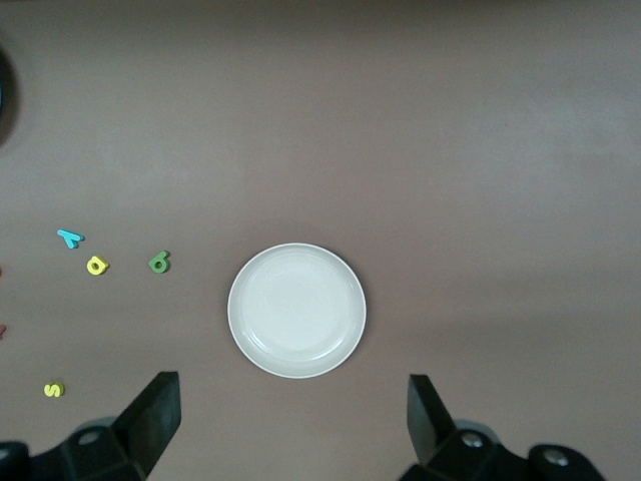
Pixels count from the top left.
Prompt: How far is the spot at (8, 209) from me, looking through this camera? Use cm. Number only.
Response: 57.8

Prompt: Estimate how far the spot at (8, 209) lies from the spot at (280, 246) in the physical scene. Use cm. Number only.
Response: 42.0

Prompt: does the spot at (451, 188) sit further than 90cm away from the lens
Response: nope

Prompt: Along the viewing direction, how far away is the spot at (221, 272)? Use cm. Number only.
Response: 57.6

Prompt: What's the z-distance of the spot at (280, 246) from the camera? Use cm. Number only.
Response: 54.2

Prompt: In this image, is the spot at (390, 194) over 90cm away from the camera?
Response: nope

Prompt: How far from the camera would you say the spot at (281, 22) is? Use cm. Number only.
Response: 53.9

